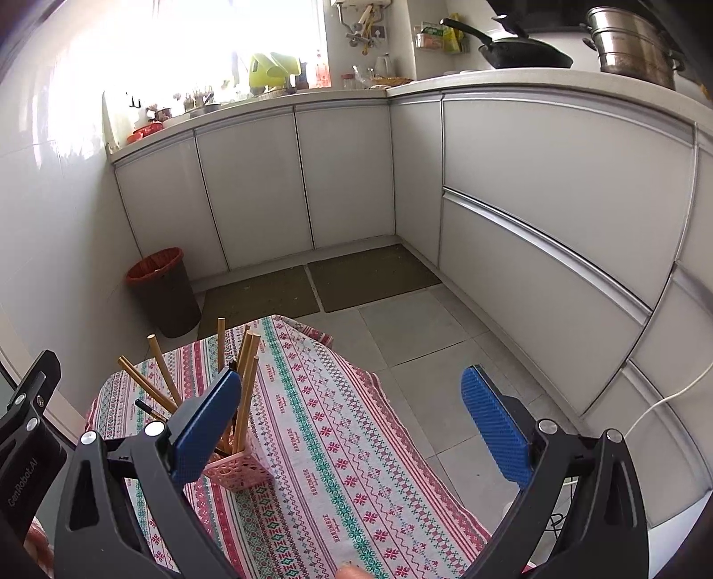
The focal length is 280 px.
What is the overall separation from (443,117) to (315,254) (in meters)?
0.816

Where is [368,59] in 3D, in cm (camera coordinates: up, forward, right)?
(139.5, 118.4, 10.0)

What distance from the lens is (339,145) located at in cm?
100.0

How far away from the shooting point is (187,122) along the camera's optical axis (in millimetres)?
742

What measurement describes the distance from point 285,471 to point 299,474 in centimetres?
1.9

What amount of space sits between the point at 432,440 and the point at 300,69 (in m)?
1.617

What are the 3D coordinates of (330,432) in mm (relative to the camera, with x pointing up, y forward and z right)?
(-196, 355, -31)

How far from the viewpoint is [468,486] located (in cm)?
45.2

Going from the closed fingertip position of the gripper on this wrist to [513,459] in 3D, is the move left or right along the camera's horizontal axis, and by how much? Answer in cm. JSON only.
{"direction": "right", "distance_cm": 4.9}

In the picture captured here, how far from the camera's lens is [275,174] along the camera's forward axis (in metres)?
0.990

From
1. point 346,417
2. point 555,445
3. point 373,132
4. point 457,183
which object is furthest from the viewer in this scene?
point 373,132

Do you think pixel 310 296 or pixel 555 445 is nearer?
pixel 555 445

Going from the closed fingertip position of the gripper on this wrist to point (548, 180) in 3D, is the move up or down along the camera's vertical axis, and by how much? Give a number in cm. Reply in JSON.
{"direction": "up", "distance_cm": 27.4}

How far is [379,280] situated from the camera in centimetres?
113.9

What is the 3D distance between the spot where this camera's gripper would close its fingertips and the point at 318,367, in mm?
355

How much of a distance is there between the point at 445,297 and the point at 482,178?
0.495m

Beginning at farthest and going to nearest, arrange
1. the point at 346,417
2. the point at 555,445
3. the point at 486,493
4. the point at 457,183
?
the point at 457,183 > the point at 486,493 > the point at 346,417 > the point at 555,445

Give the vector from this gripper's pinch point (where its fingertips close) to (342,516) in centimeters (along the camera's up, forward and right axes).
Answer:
(-23.2, 12.2, -1.2)

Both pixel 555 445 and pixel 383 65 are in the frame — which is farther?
pixel 383 65

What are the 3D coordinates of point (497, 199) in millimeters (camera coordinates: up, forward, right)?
(243, 601, 373)

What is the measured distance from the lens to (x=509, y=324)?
0.681 m

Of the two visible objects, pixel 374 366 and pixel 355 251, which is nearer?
pixel 374 366

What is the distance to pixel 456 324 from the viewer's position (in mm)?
881

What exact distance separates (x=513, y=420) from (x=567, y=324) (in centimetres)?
58.2

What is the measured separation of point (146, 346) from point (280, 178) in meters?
0.877

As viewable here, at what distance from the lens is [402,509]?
25.2 centimetres

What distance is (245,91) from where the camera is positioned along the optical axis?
118.2 centimetres
